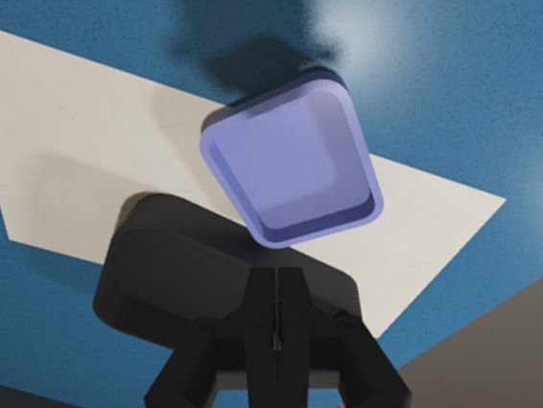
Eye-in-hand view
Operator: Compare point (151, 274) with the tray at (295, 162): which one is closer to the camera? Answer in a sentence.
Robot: Of the tray at (295, 162) and point (151, 274), the one nearer the lens is the tray at (295, 162).
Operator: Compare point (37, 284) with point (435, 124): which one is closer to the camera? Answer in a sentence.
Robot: Of point (435, 124) and point (37, 284), the one nearer the lens is point (435, 124).
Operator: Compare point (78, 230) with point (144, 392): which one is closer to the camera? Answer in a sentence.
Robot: Of point (144, 392) and point (78, 230), the one nearer the lens is point (78, 230).
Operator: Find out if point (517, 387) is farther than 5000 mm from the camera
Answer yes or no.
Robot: No.
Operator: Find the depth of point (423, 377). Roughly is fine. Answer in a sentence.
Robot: From the viewpoint of this photo, point (423, 377) is 2194 mm away.
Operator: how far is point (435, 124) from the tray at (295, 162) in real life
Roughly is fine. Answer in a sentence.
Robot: Between the tray at (295, 162) and point (435, 124), the distance is 121 mm.
